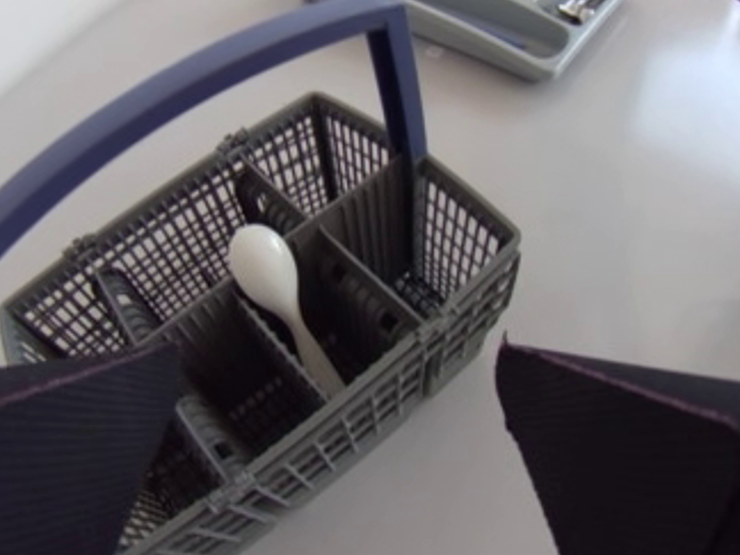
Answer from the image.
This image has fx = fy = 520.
Ranking the spot at pixel (240, 505) and the spot at pixel (690, 238) by depth, the farther comes out as the spot at pixel (690, 238).
The spot at pixel (460, 535) is at a depth of 0.261 metres.
Straight-line distance, the spot at pixel (597, 179) to the spot at pixel (346, 309): 0.251 metres.
The 3D distance between the spot at pixel (81, 167) and the spot at pixel (460, 535) comes to 0.257 metres.
From the lens, the spot at pixel (574, 323) is about 0.323 metres away.
From the viewpoint of this photo, the spot at pixel (346, 309) is 0.257 metres away.
Out of the spot at pixel (81, 167) and the spot at pixel (597, 179), closest to the camera is the spot at pixel (81, 167).
